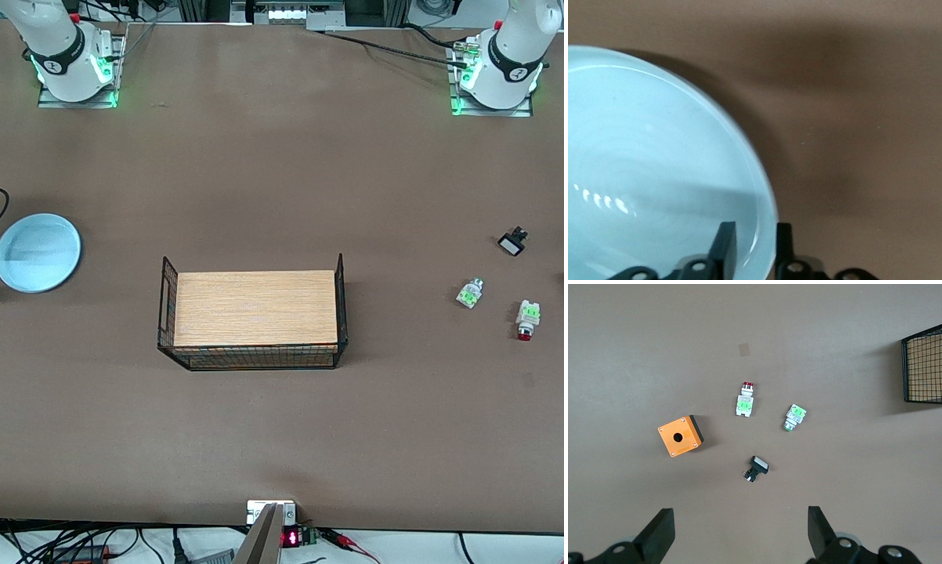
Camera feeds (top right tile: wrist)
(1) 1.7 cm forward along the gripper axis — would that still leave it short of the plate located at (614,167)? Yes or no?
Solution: yes
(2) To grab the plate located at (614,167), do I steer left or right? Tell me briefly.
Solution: Relative to the end effector, the plate located at (614,167) falls on the left.
